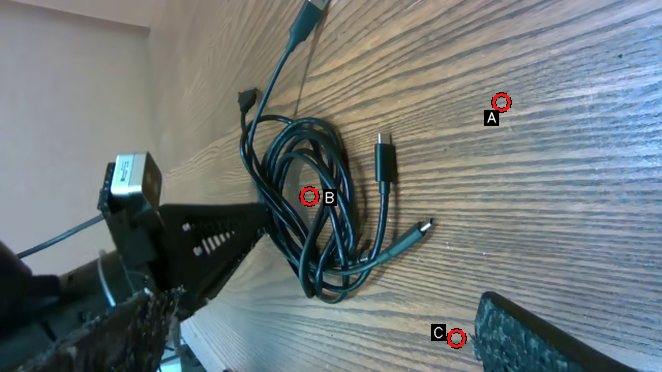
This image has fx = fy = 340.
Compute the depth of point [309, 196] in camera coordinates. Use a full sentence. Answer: The estimated depth of point [309, 196] from the camera is 0.284 meters.
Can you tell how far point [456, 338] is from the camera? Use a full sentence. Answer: Point [456, 338] has a depth from the camera of 0.177 meters.
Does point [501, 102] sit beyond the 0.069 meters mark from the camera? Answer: Yes
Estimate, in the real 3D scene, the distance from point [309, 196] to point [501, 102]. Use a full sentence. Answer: The distance of point [309, 196] from point [501, 102] is about 0.172 meters.
